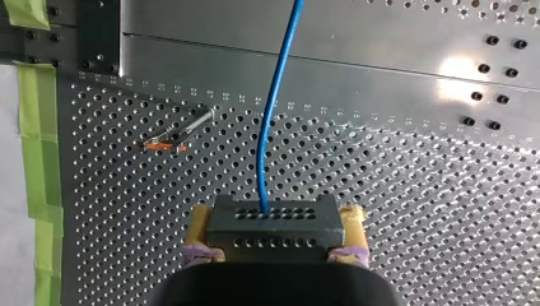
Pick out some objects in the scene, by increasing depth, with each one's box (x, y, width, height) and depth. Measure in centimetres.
1. metal tool with orange: [136, 107, 78, 49]; 35.9 cm
2. green tape strip: [17, 62, 47, 244]; 48.0 cm

